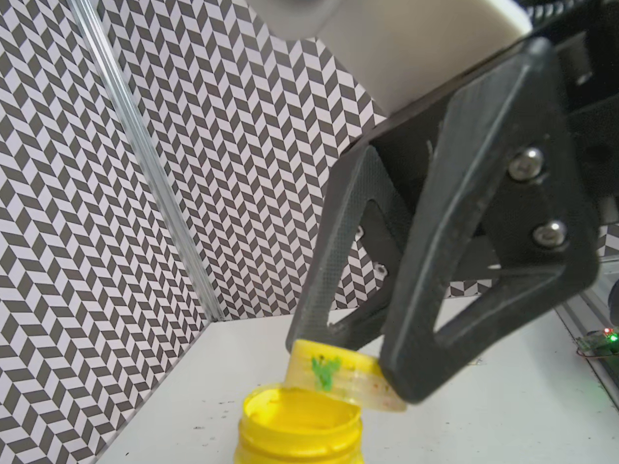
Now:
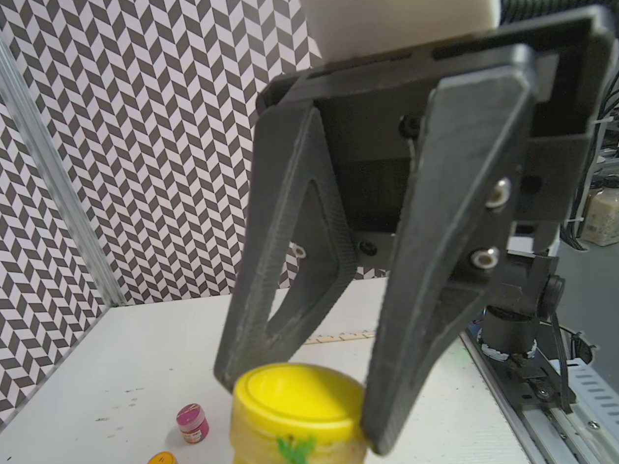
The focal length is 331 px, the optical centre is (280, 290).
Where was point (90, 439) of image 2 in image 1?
[188, 443]
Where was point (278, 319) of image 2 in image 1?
moved
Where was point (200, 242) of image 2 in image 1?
[289, 261]
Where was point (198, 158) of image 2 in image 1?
[287, 181]
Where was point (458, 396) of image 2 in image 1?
[592, 450]
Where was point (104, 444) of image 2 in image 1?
[199, 450]
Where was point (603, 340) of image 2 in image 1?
out of view
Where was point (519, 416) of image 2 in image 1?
out of view
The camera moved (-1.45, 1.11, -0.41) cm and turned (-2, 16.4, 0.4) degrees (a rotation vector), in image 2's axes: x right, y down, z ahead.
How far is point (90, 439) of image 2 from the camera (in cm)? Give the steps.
Same point in image 1: (188, 443)
Lens distortion: small, but non-square pixels can throw off triangulation
Estimated depth ≈ 46.6 cm
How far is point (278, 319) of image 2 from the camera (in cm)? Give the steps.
Same point in image 1: it moved, so can't triangulate
Estimated depth ≈ 11.3 cm
